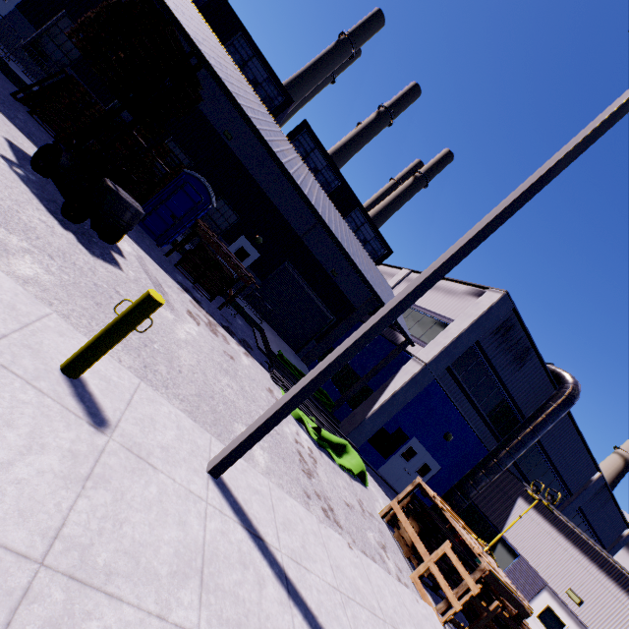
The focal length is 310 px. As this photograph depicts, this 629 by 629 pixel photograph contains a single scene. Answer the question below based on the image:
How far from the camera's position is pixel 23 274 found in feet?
13.3

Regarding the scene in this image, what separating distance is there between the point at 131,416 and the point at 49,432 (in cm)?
99

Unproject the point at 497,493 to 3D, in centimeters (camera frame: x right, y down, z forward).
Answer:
(940, 920, 1612)

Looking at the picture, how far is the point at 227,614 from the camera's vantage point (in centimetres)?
274

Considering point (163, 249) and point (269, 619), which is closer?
point (269, 619)

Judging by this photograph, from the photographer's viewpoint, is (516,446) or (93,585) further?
(516,446)

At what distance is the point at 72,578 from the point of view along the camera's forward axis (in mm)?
2006

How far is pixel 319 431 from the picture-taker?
10602 mm

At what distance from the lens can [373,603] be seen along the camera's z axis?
509cm

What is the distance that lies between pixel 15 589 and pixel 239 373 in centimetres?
693

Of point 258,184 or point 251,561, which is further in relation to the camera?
point 258,184

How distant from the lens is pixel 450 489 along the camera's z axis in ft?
53.6

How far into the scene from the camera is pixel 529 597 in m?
12.8

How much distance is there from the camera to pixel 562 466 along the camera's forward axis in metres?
19.3

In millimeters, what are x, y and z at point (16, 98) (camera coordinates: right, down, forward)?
(-9684, -7004, 10211)

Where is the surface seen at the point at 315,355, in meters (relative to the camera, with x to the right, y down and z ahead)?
(0.10, 2.70, 20.84)

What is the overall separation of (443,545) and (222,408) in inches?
269

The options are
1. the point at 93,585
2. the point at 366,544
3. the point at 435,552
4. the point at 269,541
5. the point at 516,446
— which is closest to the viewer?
the point at 93,585

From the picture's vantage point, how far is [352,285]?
2047cm

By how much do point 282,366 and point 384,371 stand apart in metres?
5.49

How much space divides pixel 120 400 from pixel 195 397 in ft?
6.45

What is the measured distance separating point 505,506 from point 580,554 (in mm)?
3085

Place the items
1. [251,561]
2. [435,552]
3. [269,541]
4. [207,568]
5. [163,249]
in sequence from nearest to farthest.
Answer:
[207,568]
[251,561]
[269,541]
[435,552]
[163,249]
